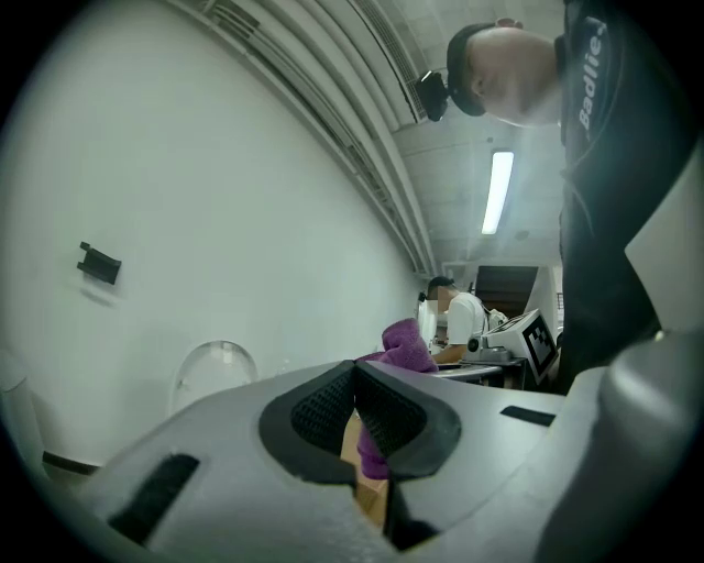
Camera distance of pixel column 443, row 200? A rough figure will do. Answer in a sentence.

Pixel column 443, row 200 is at a depth of 1.8 meters.

Who's closer to the camera, pixel column 345, row 343 or pixel column 264, row 267? Answer in a sentence.

Between pixel column 264, row 267 and pixel column 345, row 343, the nearer to the camera turns out to be pixel column 264, row 267.

Am I right that pixel column 317, row 219 is closer to the camera than pixel column 245, row 377, or not? Answer yes or no.

no

i need the depth for pixel column 440, row 266
A rough figure will do. Answer in a sentence.

Pixel column 440, row 266 lies at roughly 3.0 meters from the camera.

Straight-line distance, pixel column 443, row 200 to pixel column 264, row 267? A rough figure will do. Answer in a sentence.

The direct distance between pixel column 443, row 200 and pixel column 264, row 267 works out to 2.1 meters.

what is distance between pixel column 345, row 343 and pixel column 245, row 377
A rough figure will do. Answer in a sentence.

The distance separating pixel column 345, row 343 and pixel column 245, row 377 is roughly 1.0 meters.

How far are pixel column 317, row 219 and pixel column 440, row 266 from each other? A rough figure will do. Answer in a sentence.

As the crow flies, pixel column 317, row 219 to pixel column 440, row 266 is 2.7 meters.

What's the z-distance of pixel column 439, row 199 from the camera? A rough figure will do. Answer in a sentence.

The camera is separated from pixel column 439, row 199 by 1.8 meters.

